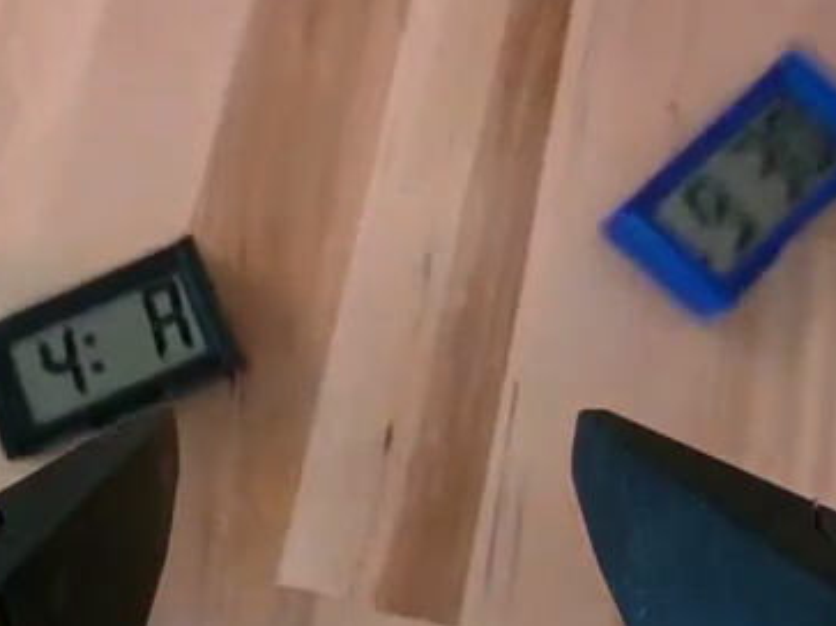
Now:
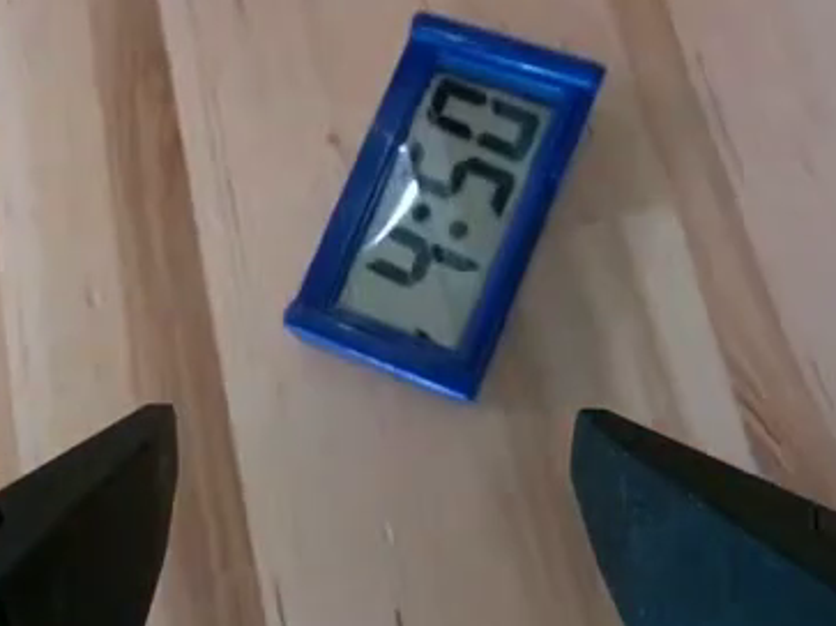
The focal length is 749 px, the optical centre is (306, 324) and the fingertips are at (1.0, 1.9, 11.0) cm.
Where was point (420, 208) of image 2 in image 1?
[734, 178]
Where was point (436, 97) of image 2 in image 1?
[774, 112]
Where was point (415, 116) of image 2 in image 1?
[755, 118]
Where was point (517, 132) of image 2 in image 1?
[816, 159]
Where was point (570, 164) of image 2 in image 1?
out of view
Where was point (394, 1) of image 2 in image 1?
[761, 33]
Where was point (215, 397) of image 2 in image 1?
[522, 240]
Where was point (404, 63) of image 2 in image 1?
[764, 81]
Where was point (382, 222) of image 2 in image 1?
[705, 176]
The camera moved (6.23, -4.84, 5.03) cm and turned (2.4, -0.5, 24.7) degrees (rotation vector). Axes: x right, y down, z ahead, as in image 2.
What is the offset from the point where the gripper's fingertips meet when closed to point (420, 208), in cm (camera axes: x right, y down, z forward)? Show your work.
Match in image 1: (734, 178)
Lens distortion: small
Corrected for the turn = (734, 178) rotated by (-2.4, 0.5, -24.7) degrees = (644, 44)
Disparity in x = 644 − 420 = 224 px
Pixels from centre = 644 − 306 = 338 px
Depth = (focal length × move right − pixels from centre × move ahead) ÷ disparity = (749 × 6.23 − 338 × 5.03) ÷ 224 = (4666.27 − 1700.14) ÷ 224 = 2966.13 ÷ 224 = 13.2 cm
Right of the camera = (x − centre x) × depth ÷ focal length = (420 − 306) × 13.2 ÷ 749 = 2.0 cm
Down from the camera = (y − centre y) × depth ÷ focal length = (208 − 324) × 13.2 ÷ 749 = -2.0 cm
From the fingertips = (right, down, depth) − fingertips = (2.0, -2.0, 13.2) − (1.0, 1.9, 11.0) = (1.0, -3.9, 2.2) cm
If I closed now, would that point be between the fingertips? no
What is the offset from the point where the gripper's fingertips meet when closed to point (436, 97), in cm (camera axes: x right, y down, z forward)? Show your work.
Match in image 1: (774, 112)
Lens distortion: small
Corrected for the turn = (774, 112) rotated by (-2.4, 0.5, -24.7) degrees = (652, -31)
Disparity in x = 652 − 436 = 216 px
Pixels from centre = 652 − 306 = 346 px
Depth = (focal length × move right − pixels from centre × move ahead) ÷ disparity = (749 × 6.23 − 346 × 5.03) ÷ 216 = (4666.27 − 1740.38) ÷ 216 = 2925.89 ÷ 216 = 13.5 cm
Right of the camera = (x − centre x) × depth ÷ focal length = (436 − 306) × 13.5 ÷ 749 = 2.3 cm
Down from the camera = (y − centre y) × depth ÷ focal length = (97 − 324) × 13.5 ÷ 749 = -4.1 cm
From the fingertips = (right, down, depth) − fingertips = (2.3, -4.1, 13.5) − (1.0, 1.9, 11.0) = (1.3, -6.0, 2.5) cm
If I closed now, would that point be between the fingertips? no
